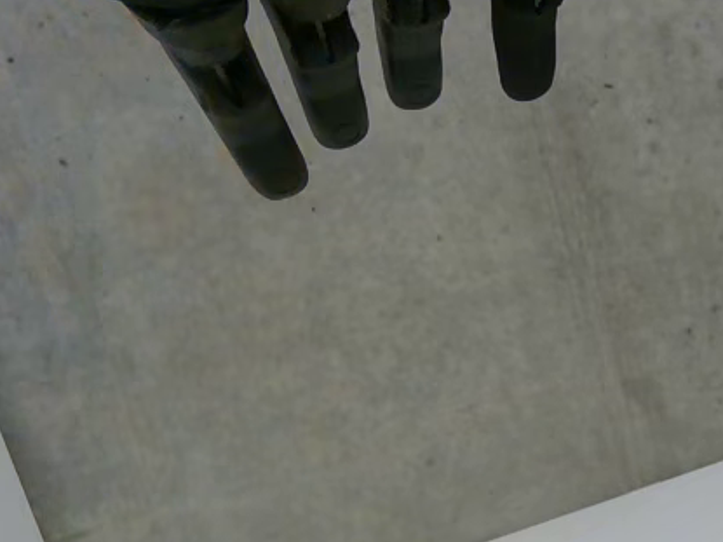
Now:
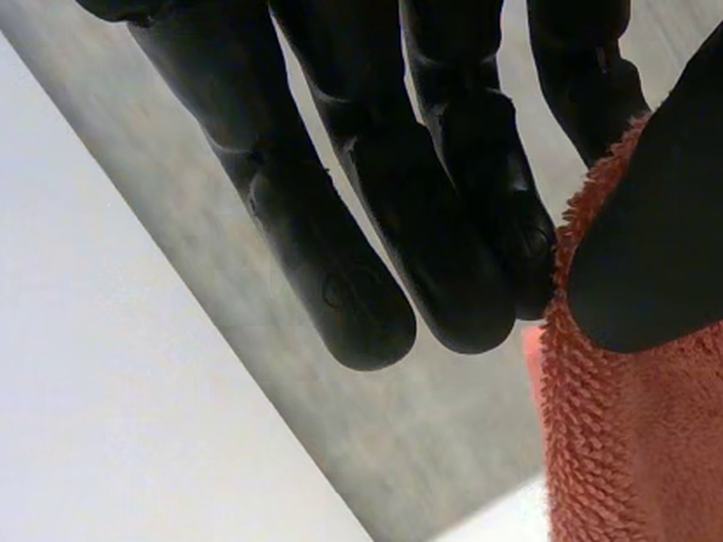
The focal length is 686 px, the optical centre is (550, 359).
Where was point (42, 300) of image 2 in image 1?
out of view
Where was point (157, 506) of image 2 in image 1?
out of view
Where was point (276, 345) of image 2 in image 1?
[40, 385]
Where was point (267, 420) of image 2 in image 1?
out of view
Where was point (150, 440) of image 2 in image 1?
out of view
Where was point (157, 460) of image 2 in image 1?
out of view
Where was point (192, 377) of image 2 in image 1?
out of view
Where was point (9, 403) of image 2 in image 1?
out of view
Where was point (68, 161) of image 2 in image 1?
out of view
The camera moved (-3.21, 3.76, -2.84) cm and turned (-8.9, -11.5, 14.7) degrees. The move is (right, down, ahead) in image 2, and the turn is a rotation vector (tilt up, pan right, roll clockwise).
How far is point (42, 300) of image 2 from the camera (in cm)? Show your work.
Match in image 1: out of view, so can't triangulate
Depth by eye: about 51.8 cm
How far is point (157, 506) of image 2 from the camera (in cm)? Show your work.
Match in image 1: out of view, so can't triangulate
Depth by eye: about 50.7 cm
